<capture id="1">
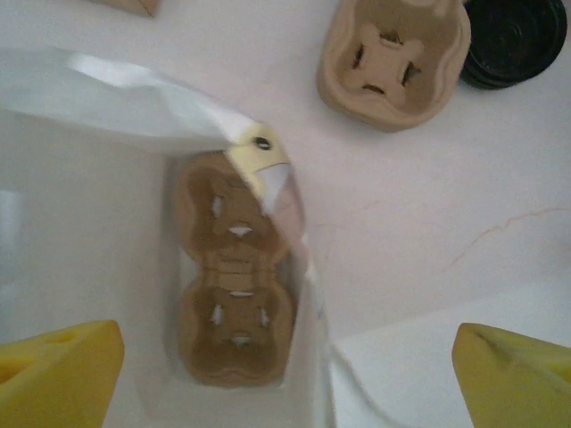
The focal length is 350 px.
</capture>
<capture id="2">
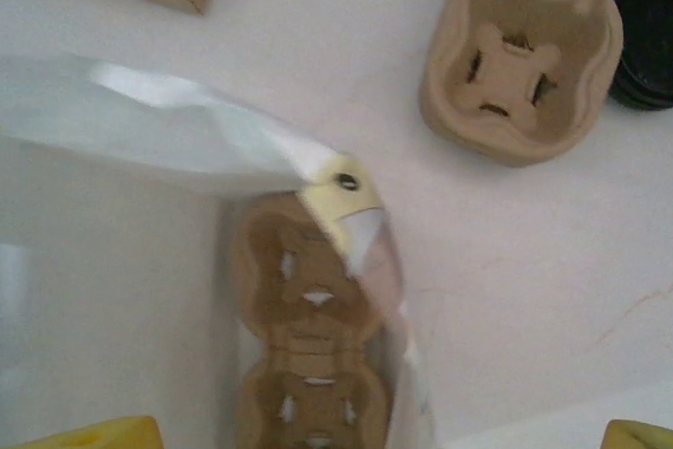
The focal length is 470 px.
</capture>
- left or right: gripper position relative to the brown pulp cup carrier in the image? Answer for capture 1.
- Left.
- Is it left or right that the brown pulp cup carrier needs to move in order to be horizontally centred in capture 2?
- Left.
